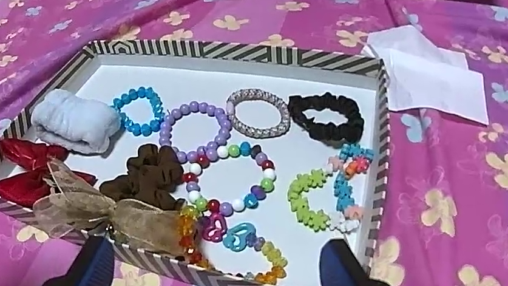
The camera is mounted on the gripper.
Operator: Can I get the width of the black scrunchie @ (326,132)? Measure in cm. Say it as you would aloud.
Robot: Six centimetres.
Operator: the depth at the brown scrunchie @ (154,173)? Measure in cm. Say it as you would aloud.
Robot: Twenty-eight centimetres.
